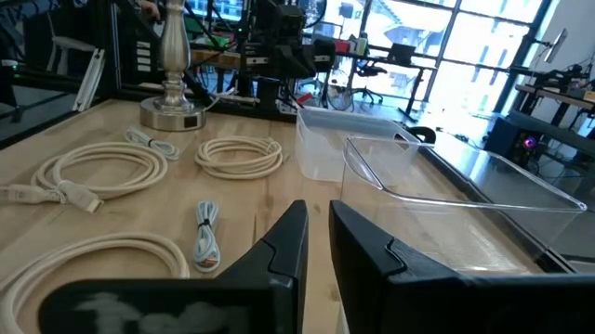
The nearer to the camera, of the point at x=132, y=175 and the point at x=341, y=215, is the point at x=341, y=215.
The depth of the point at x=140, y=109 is 59cm.
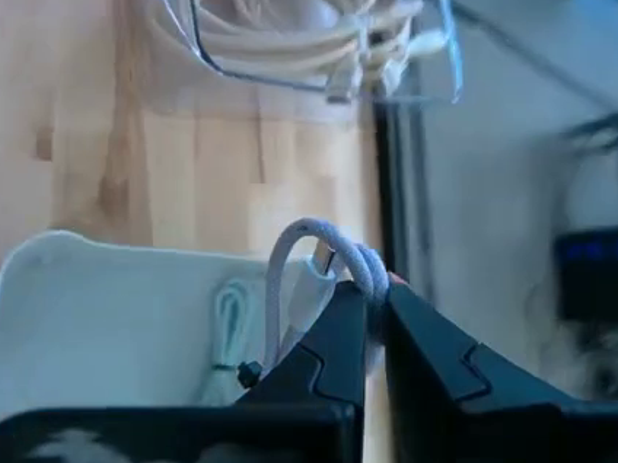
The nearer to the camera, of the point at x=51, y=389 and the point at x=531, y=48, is the point at x=51, y=389.
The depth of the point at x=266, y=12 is 36cm.
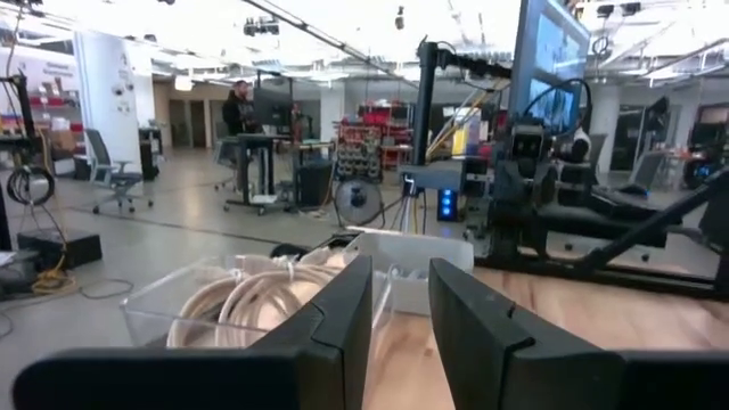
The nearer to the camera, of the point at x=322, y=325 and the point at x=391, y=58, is the point at x=322, y=325.
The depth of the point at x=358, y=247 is 55cm.
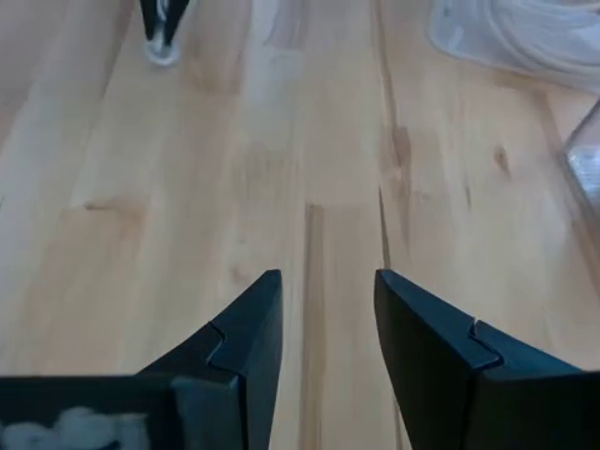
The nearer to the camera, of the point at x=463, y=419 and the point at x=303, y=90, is the point at x=463, y=419.
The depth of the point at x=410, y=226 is 23cm.
